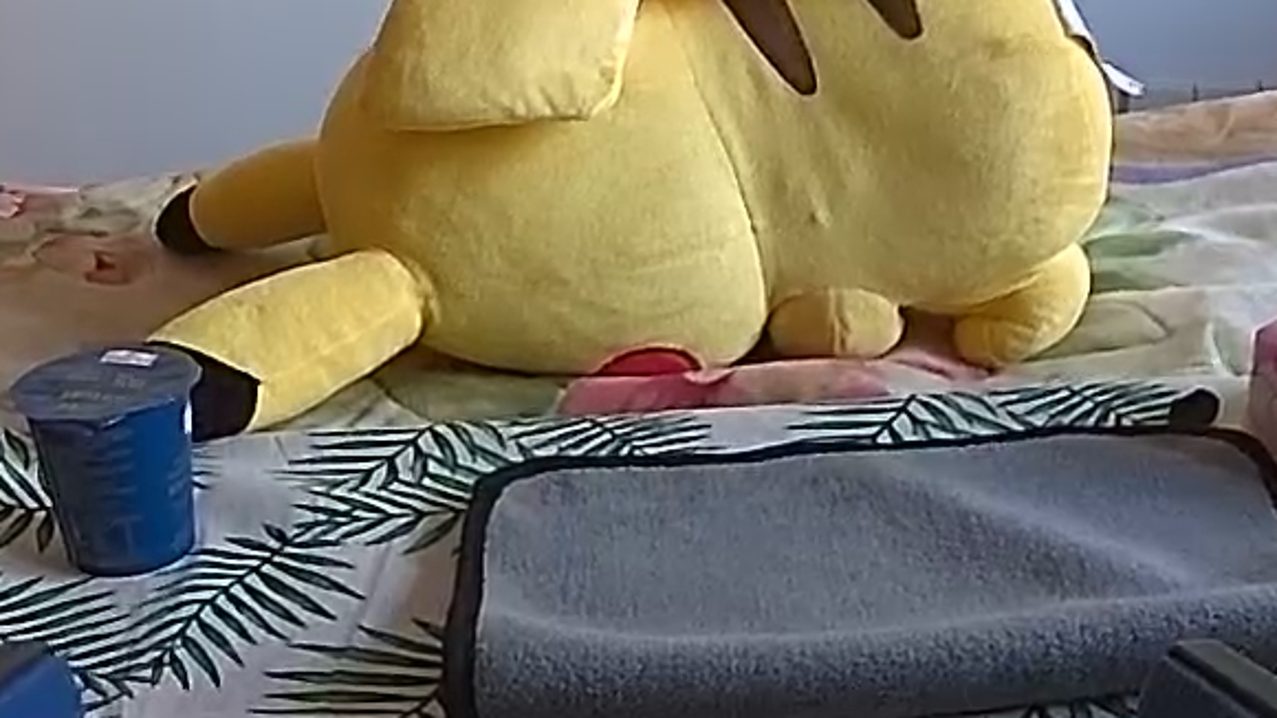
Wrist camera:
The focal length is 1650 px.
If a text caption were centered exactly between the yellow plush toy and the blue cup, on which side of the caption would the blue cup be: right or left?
left
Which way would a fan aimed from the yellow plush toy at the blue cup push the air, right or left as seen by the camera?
left
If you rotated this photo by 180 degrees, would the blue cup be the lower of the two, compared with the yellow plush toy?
no
